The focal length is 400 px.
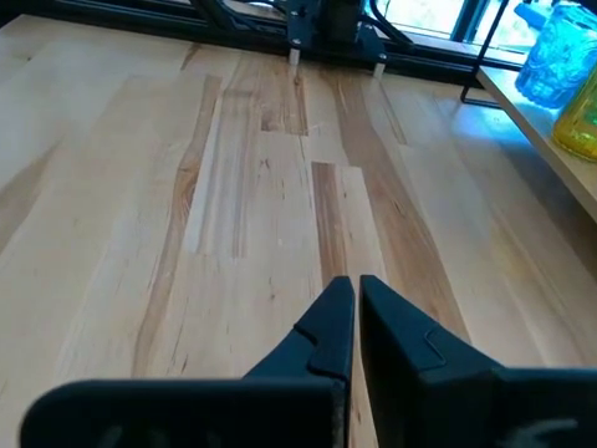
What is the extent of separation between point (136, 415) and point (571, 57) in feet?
1.44

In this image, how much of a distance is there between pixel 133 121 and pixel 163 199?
104 mm

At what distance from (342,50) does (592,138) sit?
0.941 ft

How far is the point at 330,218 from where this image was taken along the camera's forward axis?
29.5 cm

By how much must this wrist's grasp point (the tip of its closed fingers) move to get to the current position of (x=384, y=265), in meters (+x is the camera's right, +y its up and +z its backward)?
(0.043, -0.009, -0.160)

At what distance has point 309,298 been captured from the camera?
0.24 metres

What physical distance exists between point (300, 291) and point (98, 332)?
4.27 inches

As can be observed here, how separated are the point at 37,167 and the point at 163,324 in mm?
160

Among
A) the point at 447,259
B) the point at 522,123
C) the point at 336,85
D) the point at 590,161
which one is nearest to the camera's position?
the point at 447,259

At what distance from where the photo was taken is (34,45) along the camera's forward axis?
41.1 cm

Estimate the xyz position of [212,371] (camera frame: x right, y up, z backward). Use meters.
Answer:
(-0.042, -0.072, -0.199)

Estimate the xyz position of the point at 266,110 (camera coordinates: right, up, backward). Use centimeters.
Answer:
(-3.1, 11.1, -39.6)

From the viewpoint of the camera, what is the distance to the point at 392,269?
0.878 feet

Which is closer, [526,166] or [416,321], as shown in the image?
[416,321]

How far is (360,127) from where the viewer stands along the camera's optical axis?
15.85 inches

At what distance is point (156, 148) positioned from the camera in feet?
1.06

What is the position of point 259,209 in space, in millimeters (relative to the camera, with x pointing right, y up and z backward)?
(-27, 10, -289)

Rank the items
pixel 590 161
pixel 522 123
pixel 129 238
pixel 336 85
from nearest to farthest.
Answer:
pixel 129 238 → pixel 590 161 → pixel 522 123 → pixel 336 85

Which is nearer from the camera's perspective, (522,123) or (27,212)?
(27,212)

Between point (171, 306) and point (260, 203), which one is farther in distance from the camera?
point (260, 203)

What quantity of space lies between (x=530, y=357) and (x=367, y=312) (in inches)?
8.02

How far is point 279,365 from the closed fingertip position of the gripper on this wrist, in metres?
0.05

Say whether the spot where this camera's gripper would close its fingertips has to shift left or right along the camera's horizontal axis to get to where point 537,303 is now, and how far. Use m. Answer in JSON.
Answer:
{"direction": "right", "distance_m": 0.148}

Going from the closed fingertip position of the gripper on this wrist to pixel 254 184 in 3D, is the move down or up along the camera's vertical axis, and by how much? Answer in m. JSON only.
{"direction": "up", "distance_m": 0.048}

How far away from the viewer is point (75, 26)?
0.46 m

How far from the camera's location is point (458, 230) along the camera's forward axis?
30.9cm

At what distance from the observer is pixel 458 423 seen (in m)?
0.04
